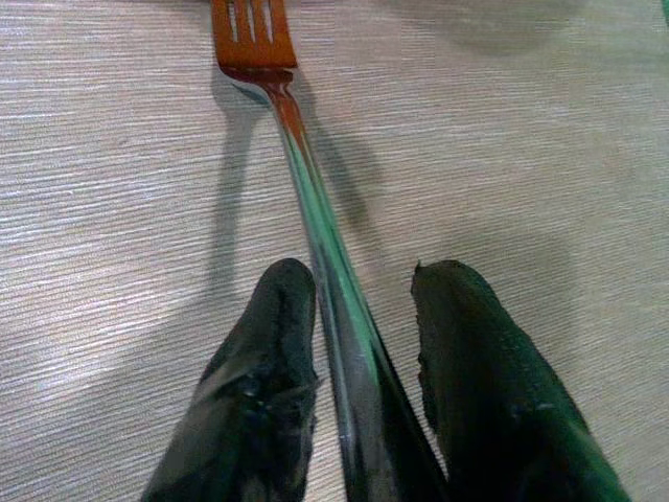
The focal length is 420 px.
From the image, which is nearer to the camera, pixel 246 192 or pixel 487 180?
pixel 246 192

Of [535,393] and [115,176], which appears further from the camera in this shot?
[115,176]

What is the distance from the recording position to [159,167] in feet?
0.40

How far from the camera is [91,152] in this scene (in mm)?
117

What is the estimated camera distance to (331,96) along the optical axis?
0.14 metres

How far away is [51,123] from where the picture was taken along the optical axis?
115mm

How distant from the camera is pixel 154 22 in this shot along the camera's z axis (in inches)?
5.03

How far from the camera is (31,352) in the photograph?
10.7cm

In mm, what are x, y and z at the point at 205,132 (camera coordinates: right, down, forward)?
(-40, -35, 128)

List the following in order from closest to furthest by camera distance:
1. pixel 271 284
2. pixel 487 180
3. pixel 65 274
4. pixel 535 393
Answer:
1. pixel 535 393
2. pixel 271 284
3. pixel 65 274
4. pixel 487 180

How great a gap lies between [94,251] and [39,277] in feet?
0.05

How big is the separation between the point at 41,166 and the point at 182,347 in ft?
0.20

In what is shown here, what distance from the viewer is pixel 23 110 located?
0.372ft

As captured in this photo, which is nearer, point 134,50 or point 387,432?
point 387,432

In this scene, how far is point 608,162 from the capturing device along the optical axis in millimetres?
187

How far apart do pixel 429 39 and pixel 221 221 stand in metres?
0.11

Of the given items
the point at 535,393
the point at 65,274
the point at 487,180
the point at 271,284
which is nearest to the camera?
the point at 535,393

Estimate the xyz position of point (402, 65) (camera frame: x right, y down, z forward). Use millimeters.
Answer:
(25, -68, 157)

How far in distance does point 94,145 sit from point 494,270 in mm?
139

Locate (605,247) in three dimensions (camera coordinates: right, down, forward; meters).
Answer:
(0.115, -0.001, 0.180)

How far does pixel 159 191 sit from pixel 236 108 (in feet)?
0.12

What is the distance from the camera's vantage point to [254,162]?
131 mm

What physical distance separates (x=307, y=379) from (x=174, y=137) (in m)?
0.09
